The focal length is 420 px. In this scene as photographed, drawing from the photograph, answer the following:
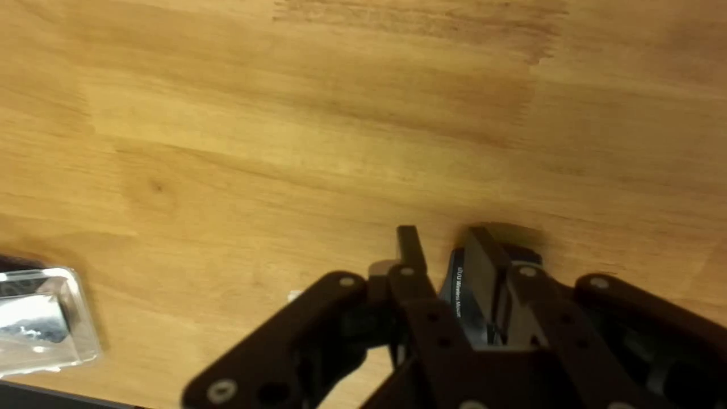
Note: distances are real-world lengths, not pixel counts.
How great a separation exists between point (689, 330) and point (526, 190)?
14.7 centimetres

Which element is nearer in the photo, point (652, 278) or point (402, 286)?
point (402, 286)

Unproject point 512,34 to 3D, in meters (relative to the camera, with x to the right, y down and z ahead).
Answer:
(0.070, -0.082, 0.199)

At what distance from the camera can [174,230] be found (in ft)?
0.949

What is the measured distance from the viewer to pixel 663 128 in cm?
21.2

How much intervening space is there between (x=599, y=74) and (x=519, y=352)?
16.6 centimetres

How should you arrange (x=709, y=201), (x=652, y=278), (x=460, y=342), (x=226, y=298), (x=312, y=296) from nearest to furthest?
(x=460, y=342)
(x=312, y=296)
(x=709, y=201)
(x=652, y=278)
(x=226, y=298)

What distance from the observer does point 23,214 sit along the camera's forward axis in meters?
0.299

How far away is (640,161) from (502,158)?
0.233 feet

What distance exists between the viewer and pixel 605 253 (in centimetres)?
25.5

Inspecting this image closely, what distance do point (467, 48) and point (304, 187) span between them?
4.80 inches

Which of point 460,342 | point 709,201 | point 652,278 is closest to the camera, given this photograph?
point 460,342

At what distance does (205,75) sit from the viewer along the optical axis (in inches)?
8.98

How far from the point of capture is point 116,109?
9.68 inches

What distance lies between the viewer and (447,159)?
236mm

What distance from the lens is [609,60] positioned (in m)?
0.199

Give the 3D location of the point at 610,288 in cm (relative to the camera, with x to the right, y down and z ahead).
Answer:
(6.9, 2.3, 11.6)

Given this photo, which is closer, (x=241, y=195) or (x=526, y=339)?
(x=526, y=339)

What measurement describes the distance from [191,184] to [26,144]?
10.8 centimetres

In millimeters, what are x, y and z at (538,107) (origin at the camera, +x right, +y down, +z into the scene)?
(89, -51, 215)

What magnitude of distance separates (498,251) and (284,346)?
83mm

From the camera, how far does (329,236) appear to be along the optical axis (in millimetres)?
276
